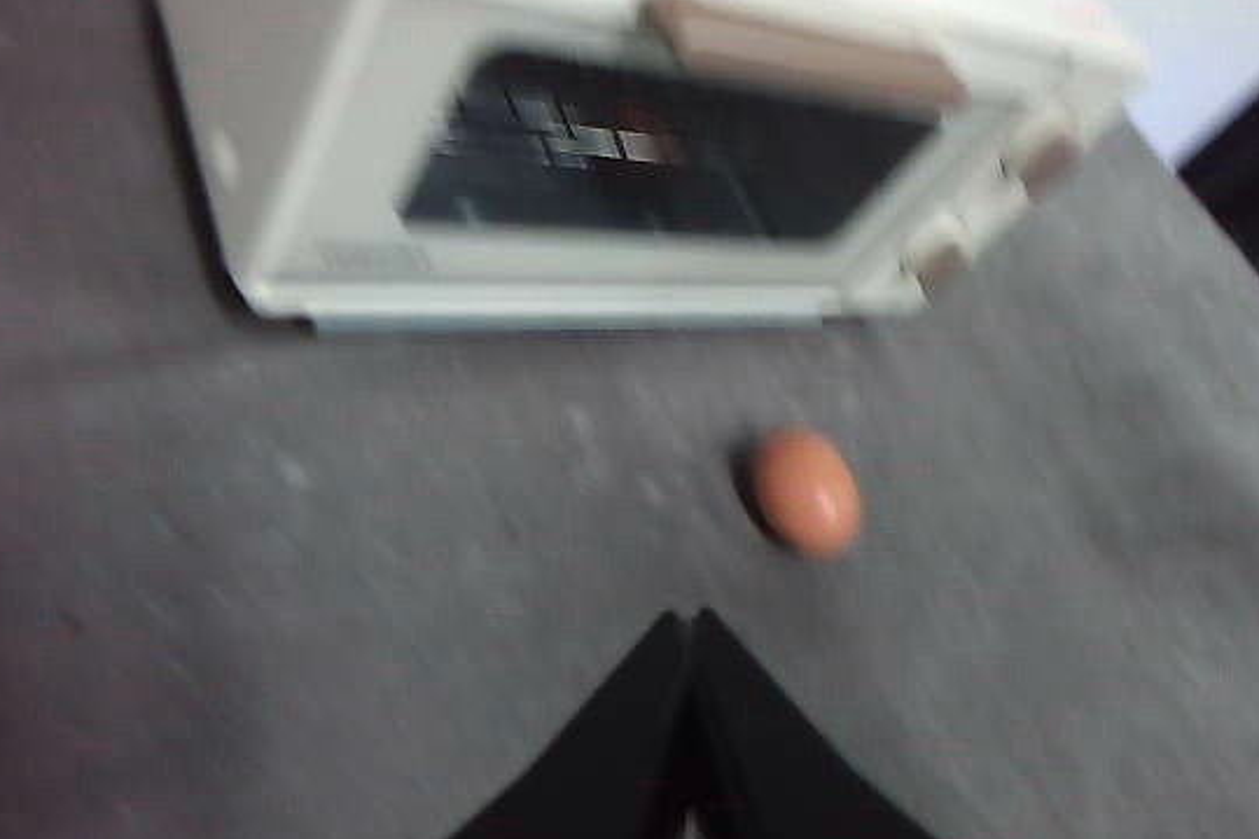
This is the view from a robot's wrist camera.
Not the length, the width: how wide is the egg?
A. 46 millimetres
B. 211 millimetres
C. 127 millimetres
D. 77 millimetres
=> A. 46 millimetres
